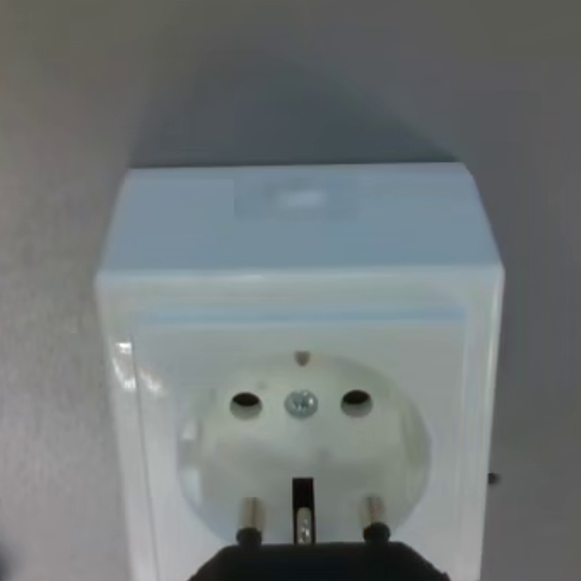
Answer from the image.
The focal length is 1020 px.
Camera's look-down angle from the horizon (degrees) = 65
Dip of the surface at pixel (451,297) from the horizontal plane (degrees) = 24
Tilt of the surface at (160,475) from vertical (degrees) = 90
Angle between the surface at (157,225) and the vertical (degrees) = 1
